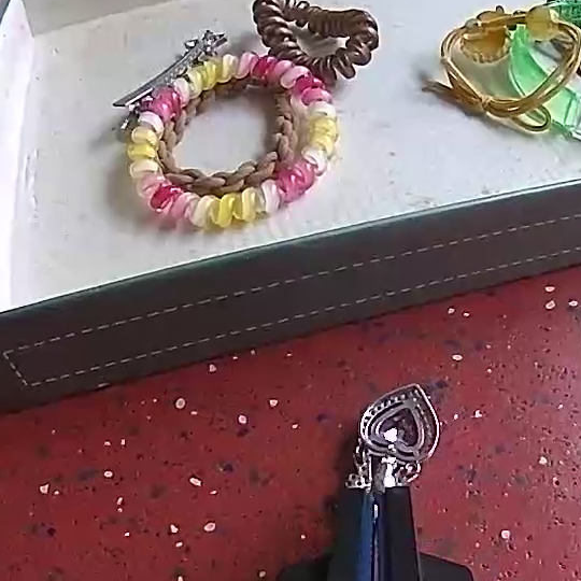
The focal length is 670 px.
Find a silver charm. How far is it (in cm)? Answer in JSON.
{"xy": [397, 427], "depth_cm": 15.3}
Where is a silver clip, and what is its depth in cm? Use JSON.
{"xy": [199, 48], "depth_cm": 22.8}
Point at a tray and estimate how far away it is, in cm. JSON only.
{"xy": [32, 272], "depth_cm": 17.4}
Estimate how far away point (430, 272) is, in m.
0.162
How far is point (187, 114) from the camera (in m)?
0.208
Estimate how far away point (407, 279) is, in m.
0.161
